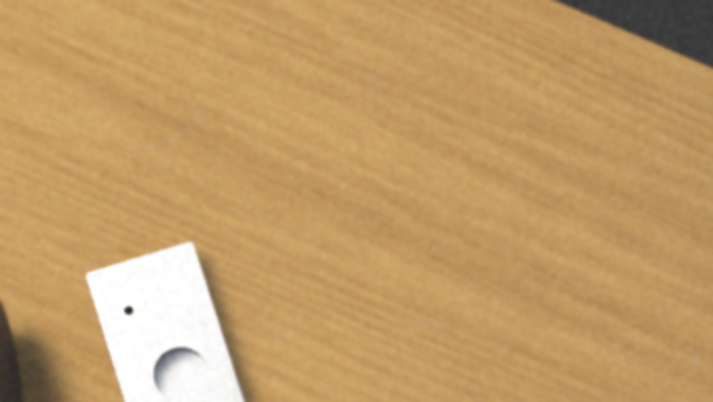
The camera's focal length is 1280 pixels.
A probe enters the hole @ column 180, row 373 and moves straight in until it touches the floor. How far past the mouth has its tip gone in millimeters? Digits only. 10
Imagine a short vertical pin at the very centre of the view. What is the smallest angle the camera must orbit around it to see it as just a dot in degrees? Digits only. 17
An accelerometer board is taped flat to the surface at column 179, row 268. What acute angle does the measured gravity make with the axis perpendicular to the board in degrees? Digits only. 0
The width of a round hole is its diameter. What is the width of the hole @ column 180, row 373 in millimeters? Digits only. 20
